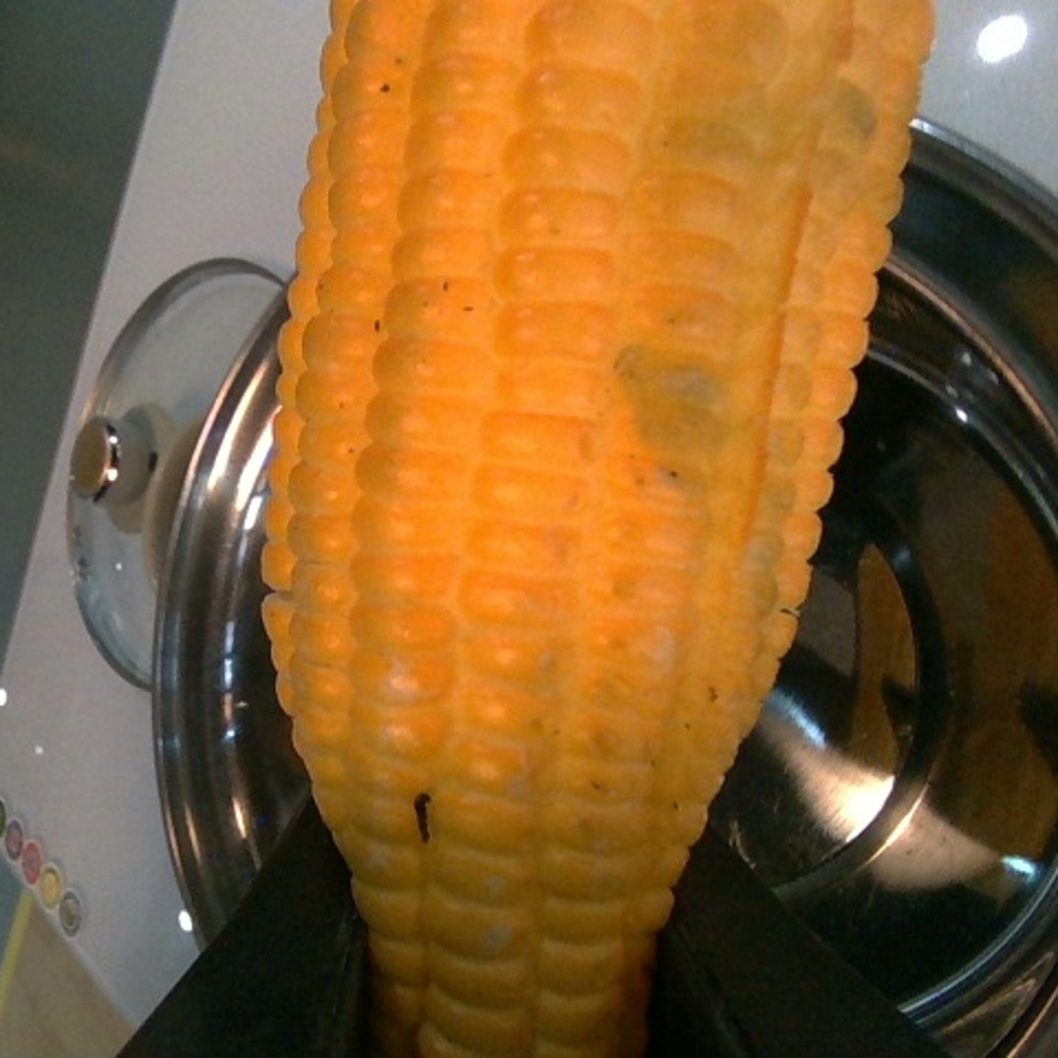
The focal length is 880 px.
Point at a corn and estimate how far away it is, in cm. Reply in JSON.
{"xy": [594, 243], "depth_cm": 6.1}
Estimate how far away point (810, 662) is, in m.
0.241
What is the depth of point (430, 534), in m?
0.065
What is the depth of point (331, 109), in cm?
7.2
